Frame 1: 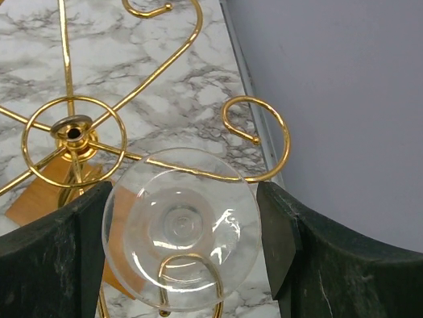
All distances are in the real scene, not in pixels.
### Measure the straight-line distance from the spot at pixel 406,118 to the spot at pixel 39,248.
15.7 inches

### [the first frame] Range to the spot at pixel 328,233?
3.4 inches

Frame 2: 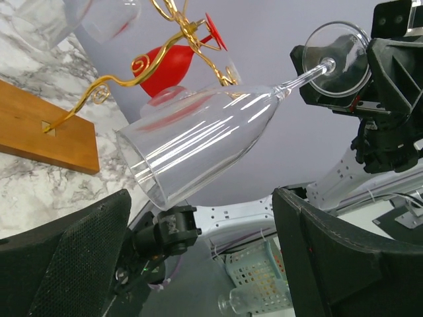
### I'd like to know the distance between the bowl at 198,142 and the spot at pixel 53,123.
16.0 inches

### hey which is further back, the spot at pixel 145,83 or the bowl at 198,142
the spot at pixel 145,83

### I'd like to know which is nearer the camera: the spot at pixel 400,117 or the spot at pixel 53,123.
the spot at pixel 400,117

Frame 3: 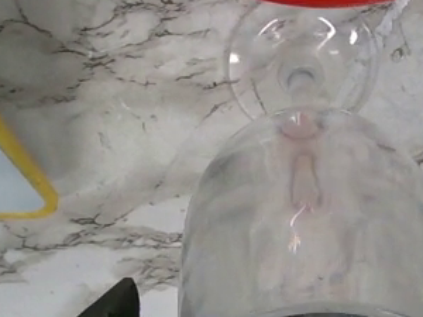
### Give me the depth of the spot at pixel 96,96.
10.7 inches

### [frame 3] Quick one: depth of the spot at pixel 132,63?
10.4 inches

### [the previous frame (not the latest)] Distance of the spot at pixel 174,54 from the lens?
18.3 inches

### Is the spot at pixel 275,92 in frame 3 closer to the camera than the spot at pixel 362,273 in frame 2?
no

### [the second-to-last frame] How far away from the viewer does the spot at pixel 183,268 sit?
26.6 inches

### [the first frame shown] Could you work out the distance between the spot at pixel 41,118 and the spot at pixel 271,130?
16.1 inches

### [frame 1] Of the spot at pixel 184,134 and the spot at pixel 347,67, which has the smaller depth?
the spot at pixel 347,67

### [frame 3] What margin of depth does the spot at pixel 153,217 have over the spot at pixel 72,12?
1.9 inches

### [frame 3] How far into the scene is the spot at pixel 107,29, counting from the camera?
10.2 inches

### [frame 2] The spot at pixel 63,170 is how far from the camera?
18.4 inches

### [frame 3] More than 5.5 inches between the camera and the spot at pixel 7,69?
yes

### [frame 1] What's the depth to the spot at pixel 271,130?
24.6 inches

